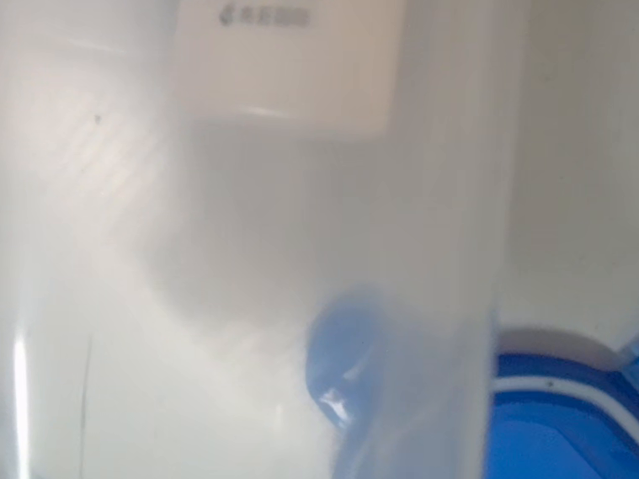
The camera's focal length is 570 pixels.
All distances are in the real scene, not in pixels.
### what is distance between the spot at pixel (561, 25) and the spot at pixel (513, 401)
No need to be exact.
Measured in 3D, the distance from the spot at pixel (561, 25) to the spot at pixel (513, 401) is 8 cm.

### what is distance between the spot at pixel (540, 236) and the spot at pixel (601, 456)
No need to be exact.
Measured in 3D, the distance from the spot at pixel (540, 236) to the spot at pixel (601, 456) is 5 cm.

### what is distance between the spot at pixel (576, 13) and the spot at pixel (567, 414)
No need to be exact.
Measured in 3D, the distance from the spot at pixel (576, 13) to the spot at pixel (567, 414) is 9 cm.

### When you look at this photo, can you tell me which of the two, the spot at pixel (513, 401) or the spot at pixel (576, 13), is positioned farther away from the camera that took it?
Ranking the spot at pixel (513, 401) and the spot at pixel (576, 13) by depth, the farther comes out as the spot at pixel (513, 401).

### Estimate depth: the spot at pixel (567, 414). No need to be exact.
In this image, the depth of the spot at pixel (567, 414) is roughly 16 cm.

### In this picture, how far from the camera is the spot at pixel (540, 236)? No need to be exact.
The depth at the spot at pixel (540, 236) is 15 cm.

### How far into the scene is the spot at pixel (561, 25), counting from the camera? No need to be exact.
The spot at pixel (561, 25) is at a depth of 14 cm.

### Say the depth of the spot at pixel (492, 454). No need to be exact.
Looking through the camera, the spot at pixel (492, 454) is about 17 cm away.

